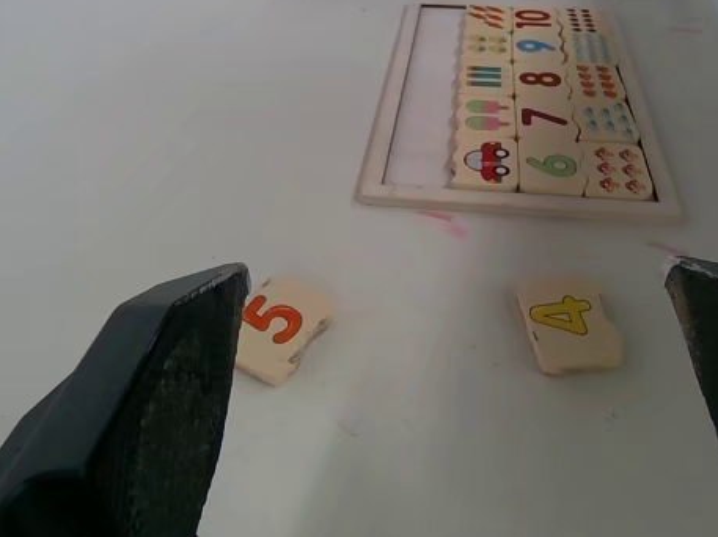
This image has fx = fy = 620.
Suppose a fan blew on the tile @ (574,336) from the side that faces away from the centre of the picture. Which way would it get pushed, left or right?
left

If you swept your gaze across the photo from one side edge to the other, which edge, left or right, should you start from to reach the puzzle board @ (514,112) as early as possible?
right

